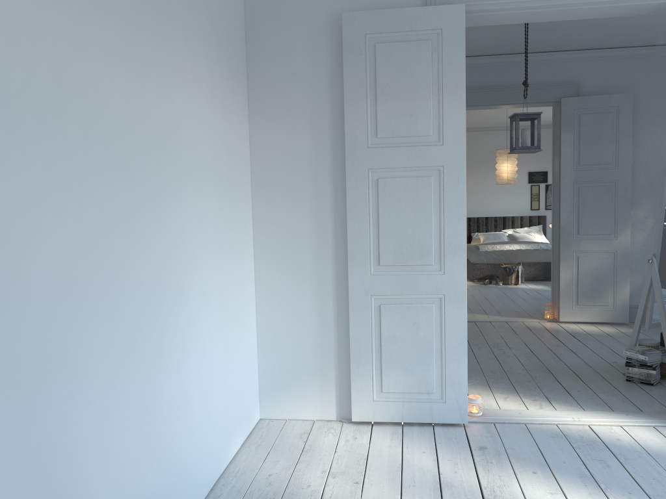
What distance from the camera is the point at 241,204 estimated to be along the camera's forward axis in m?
3.21

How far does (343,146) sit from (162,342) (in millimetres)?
1666

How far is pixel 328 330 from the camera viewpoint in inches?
135

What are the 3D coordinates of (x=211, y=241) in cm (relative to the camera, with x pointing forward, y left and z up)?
(269, 57, 9)

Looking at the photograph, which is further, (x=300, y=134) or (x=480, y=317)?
(x=480, y=317)

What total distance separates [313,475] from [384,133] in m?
1.83

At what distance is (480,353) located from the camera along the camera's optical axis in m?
4.94

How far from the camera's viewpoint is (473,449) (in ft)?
9.84

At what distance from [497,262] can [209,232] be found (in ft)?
25.0

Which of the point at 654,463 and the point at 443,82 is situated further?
the point at 443,82

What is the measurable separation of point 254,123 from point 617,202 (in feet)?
13.7

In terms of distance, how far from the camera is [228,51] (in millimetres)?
3010

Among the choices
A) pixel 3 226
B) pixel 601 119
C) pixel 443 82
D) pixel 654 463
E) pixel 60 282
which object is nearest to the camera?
pixel 3 226

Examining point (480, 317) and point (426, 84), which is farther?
point (480, 317)

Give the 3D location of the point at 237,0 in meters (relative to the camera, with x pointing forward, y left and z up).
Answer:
(3.19, 0.53, 1.43)

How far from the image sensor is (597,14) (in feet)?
10.6

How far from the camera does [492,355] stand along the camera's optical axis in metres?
4.87

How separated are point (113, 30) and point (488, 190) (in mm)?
10506

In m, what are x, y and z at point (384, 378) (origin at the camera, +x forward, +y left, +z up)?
(3.33, -0.30, -0.69)

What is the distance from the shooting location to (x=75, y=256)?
1.59 m

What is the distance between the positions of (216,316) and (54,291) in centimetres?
129

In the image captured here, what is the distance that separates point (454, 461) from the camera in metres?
2.86

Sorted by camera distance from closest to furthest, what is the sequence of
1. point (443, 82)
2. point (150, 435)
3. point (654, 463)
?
point (150, 435) → point (654, 463) → point (443, 82)
